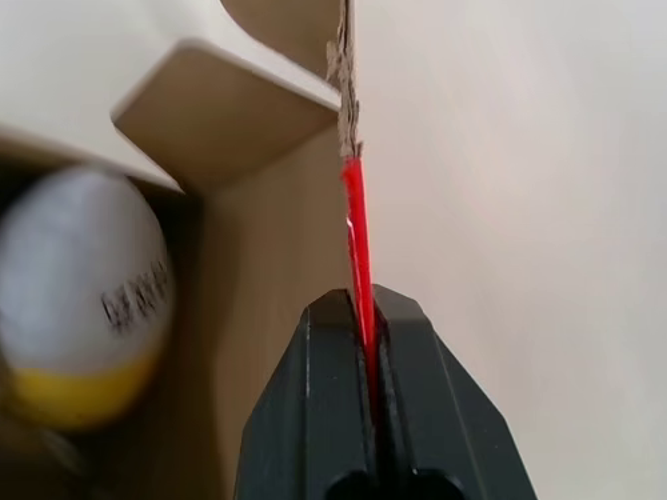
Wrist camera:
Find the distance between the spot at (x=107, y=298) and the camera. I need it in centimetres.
Roughly 14.1 cm.
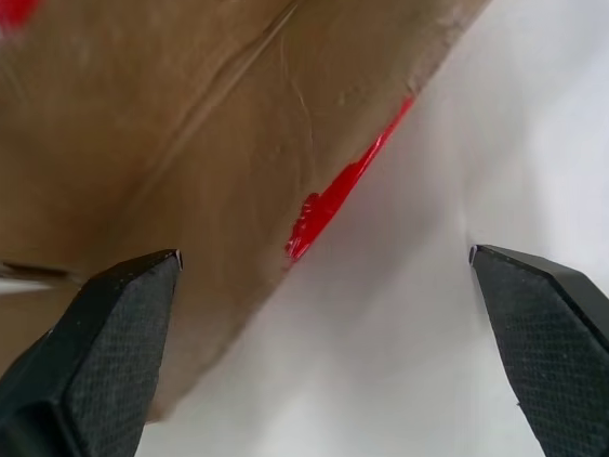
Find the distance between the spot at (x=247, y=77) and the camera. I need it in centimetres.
Roughly 12.2 cm.
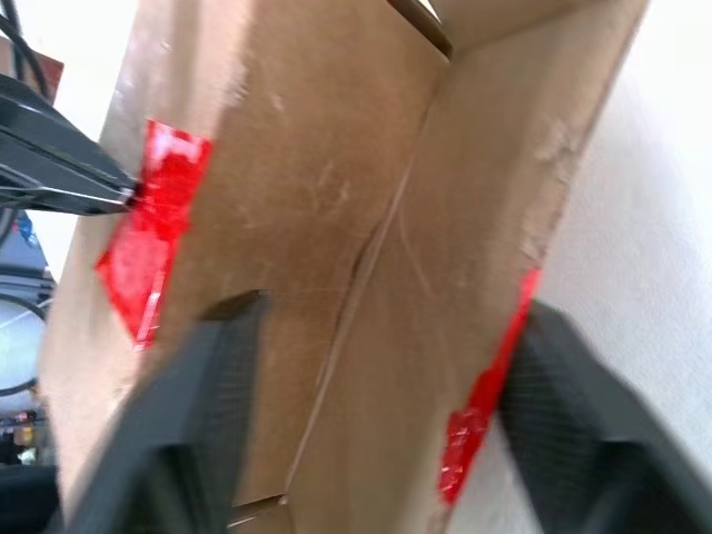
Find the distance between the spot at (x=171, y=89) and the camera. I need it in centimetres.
Roughly 10.7 cm.
